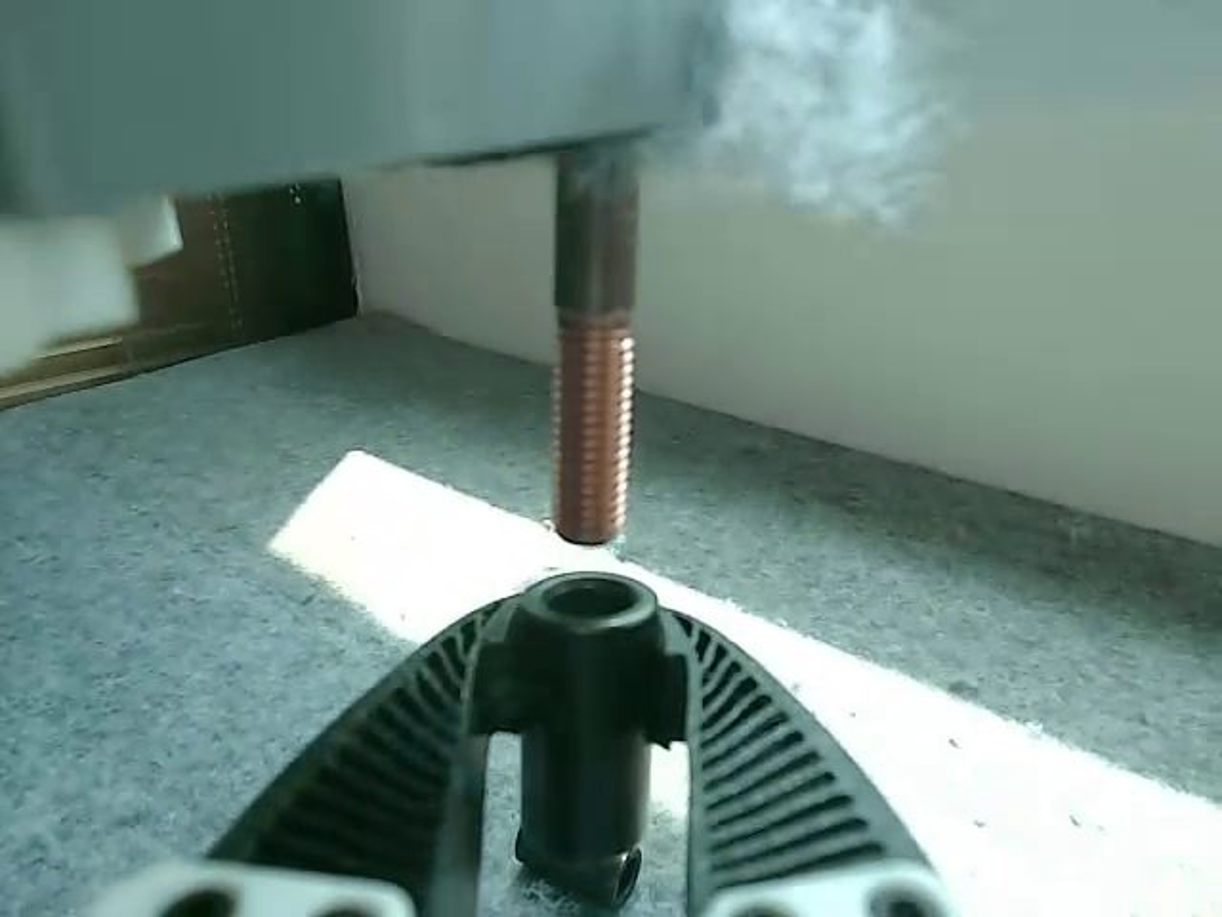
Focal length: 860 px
In the real world, the longest dimension of the copper bolt is about 4.7 cm.
